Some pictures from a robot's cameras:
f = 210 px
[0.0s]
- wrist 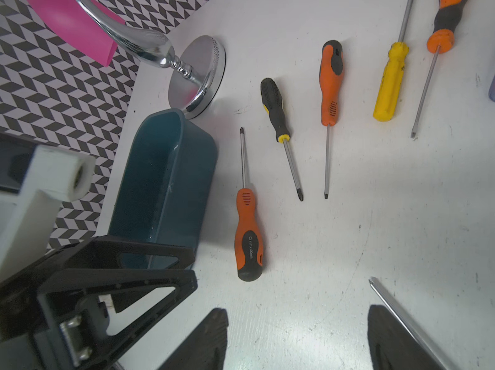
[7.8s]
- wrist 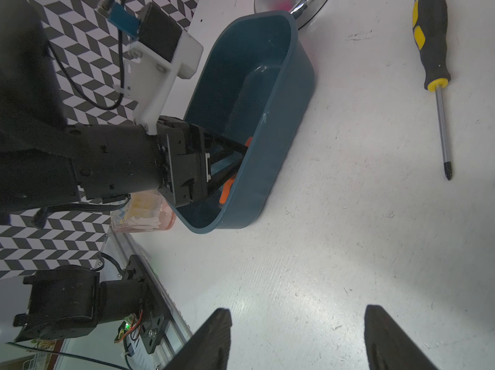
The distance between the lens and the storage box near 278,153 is 24.1cm.
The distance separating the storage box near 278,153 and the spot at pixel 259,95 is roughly 11.5cm.
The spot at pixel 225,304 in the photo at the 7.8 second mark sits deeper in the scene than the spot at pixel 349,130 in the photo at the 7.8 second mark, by 6.8cm.
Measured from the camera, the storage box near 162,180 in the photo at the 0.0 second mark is 42.4cm away.
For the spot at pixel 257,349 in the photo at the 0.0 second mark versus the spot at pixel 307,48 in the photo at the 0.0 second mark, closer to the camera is the spot at pixel 257,349 in the photo at the 0.0 second mark.
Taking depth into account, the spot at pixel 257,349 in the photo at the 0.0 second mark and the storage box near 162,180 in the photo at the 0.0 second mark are 31.4cm apart.
